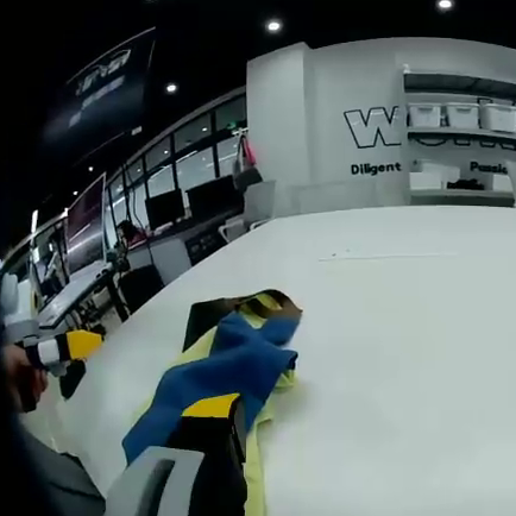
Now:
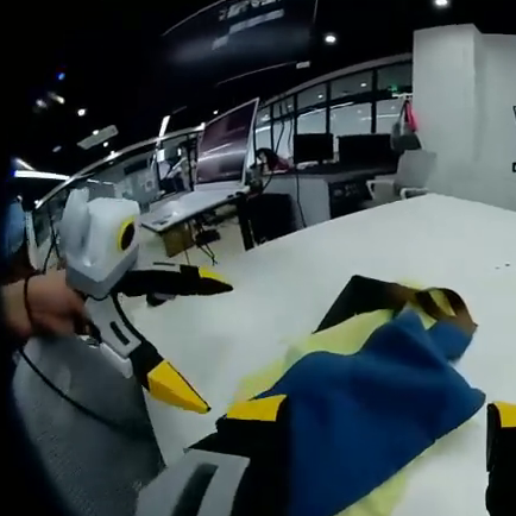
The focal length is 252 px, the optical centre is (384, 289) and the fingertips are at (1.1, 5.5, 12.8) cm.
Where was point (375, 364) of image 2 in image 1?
[208, 359]
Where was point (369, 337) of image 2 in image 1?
[211, 345]
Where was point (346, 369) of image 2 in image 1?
[189, 369]
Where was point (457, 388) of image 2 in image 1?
[266, 353]
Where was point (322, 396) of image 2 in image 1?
[178, 394]
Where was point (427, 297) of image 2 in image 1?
[256, 303]
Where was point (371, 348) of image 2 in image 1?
[212, 352]
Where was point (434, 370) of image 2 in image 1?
[244, 345]
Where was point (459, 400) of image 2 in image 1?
[269, 361]
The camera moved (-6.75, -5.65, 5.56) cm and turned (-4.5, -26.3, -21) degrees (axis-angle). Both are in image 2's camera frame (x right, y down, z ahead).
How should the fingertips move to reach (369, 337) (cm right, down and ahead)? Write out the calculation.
Same point in image 1: (211, 345)
Lens distortion: large, but it has little effect on this depth
Corrected for the turn = (211, 345) rotated by (4.5, 26.3, 21) degrees = (343, 282)
Disparity in y = 282 - 337 = -55 px
Pixels from centre = 282 - 289 = -7 px
Depth = (focal length · move down - pixels from centre · move ahead) / disparity = (252 · (-5.65) - (-7) · 5.56) / (-55) = (-1423.8 - (-38.92)) / (-55) = -1384.88 / (-55) = 25.2 cm
Right of the camera = (x - centre x) · depth / focal length = (369 - 384) · 25.2 / 252 = -1.5 cm
Down from the camera = (y - centre y) · depth / focal length = (337 - 289) · 25.2 / 252 = 4.8 cm
From the fingertips = (right, down, depth) - fingertips = (-1.5, 4.8, 25.2) - (1.1, 5.5, 12.8) = (-2.6, -0.7, 12.4) cm
Would the fingertips close on that exact spot? no
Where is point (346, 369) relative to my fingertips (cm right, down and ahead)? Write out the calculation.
Same point in image 1: (189, 369)
Lens distortion: large, but it has little effect on this depth
Corrected for the turn = (189, 369) rotated by (4.5, 26.3, 21) degrees = (324, 293)
Disparity in y = 293 - 369 = -76 px
Pixels from centre = 293 - 289 = 4 px
Depth = (focal length · move down - pixels from centre · move ahead) / disparity = (252 · (-5.65) - 4 · 5.56) / (-76) = (-1423.8 - 22.24) / (-76) = -1446.04 / (-76) = 19.0 cm
Right of the camera ≈ -3.0 cm
Down from the camera ≈ 6.3 cm
From the fingertips = (right, down, depth) - fingertips = (-3.0, 6.3, 19.0) - (1.1, 5.5, 12.8) = (-4.1, 0.8, 6.2) cm
Would the fingertips close on that exact spot? no
